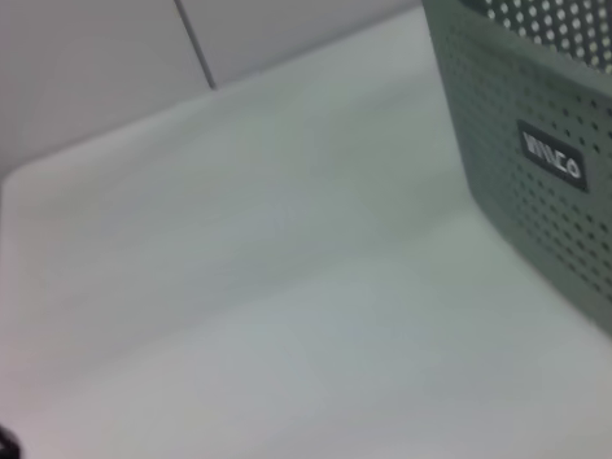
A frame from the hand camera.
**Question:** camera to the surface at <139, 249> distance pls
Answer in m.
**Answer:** I'd say 0.629 m.

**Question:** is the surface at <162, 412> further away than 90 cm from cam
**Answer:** No.

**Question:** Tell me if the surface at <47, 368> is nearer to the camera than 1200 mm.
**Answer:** Yes.

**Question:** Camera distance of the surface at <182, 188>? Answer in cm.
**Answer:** Maybe 69.3 cm.

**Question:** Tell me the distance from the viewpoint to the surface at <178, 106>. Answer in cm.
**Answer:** Roughly 85.7 cm from the viewpoint.

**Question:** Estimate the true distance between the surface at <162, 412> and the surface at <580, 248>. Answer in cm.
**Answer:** Looks like 25.4 cm.

